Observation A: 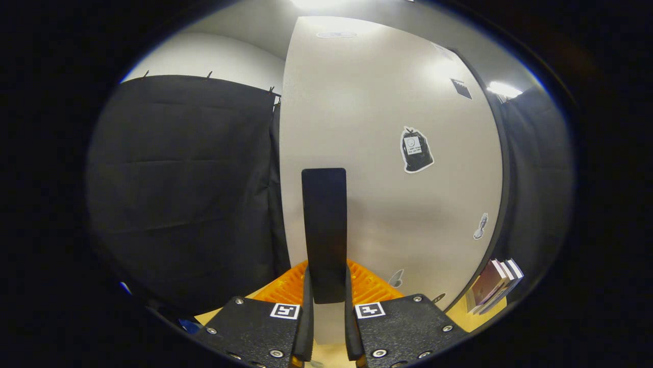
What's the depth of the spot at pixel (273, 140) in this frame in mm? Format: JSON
{"value_mm": 665}
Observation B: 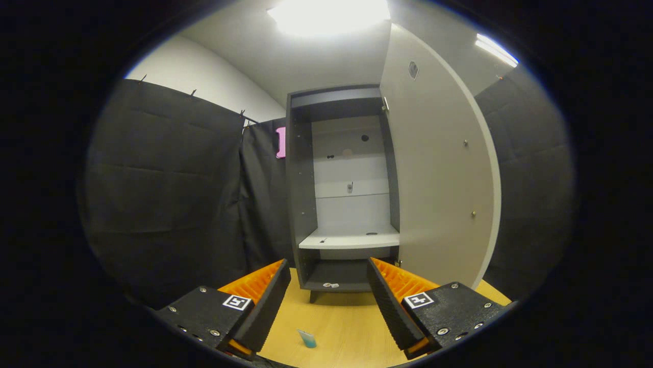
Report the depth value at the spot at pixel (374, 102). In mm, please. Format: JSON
{"value_mm": 297}
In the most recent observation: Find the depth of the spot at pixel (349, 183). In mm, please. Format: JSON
{"value_mm": 403}
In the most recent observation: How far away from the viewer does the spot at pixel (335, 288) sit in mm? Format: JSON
{"value_mm": 260}
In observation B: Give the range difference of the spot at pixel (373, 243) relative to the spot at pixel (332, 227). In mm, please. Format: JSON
{"value_mm": -153}
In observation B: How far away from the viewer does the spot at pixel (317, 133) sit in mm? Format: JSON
{"value_mm": 426}
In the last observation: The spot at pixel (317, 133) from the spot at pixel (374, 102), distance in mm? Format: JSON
{"value_mm": 185}
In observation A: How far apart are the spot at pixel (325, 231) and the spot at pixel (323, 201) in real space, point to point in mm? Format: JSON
{"value_mm": 27}
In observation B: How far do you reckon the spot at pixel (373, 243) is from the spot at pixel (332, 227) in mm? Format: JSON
{"value_mm": 166}
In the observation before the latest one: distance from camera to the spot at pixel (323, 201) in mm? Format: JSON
{"value_mm": 123}
